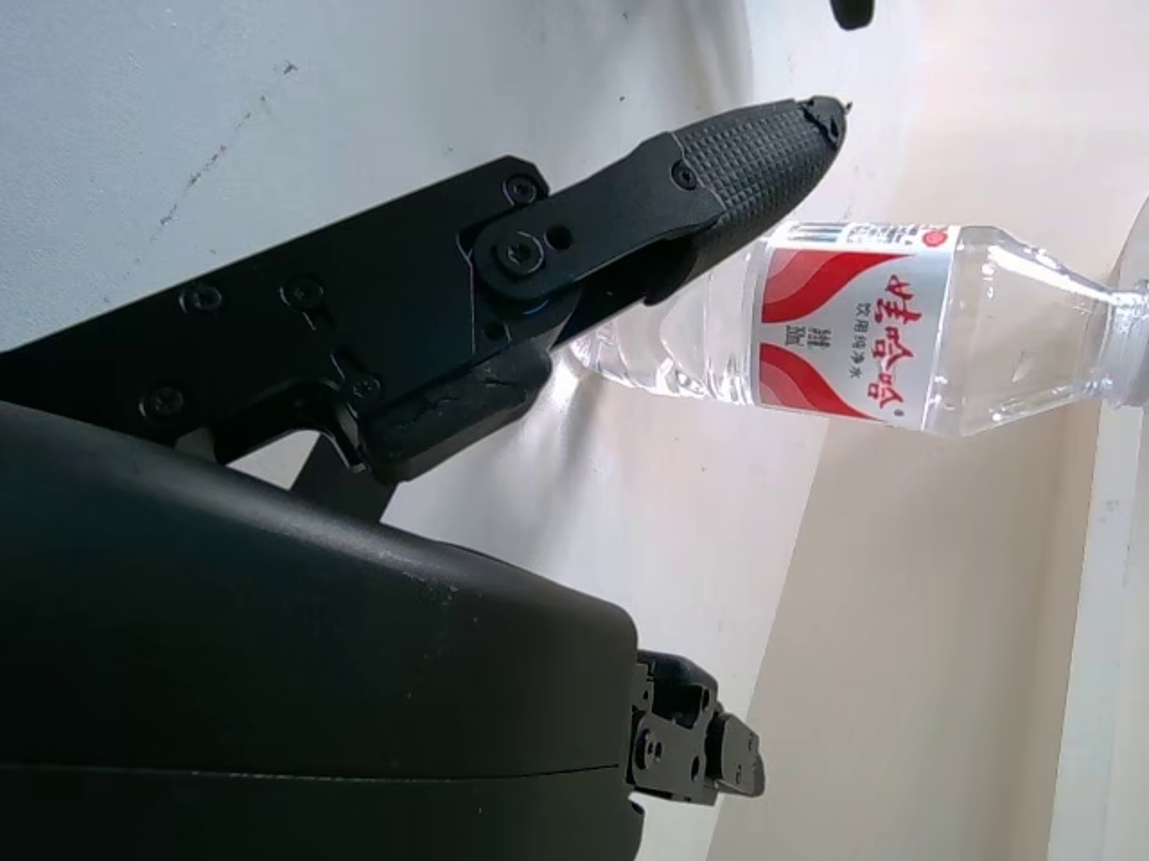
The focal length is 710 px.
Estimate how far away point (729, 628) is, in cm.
57.3
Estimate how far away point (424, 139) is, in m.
0.159
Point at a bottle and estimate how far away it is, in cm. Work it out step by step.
Pixel: (923, 327)
Endpoints: (858, 416), (864, 224)
Apparent size = √((864 − 858)² + (416 − 224)²) = 192 px
Real size ≈ 5.2 cm
Distance from the camera = focal length × real size / apparent size = 710 × 5.2 / 192 = 19.2 cm
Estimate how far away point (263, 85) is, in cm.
12.3
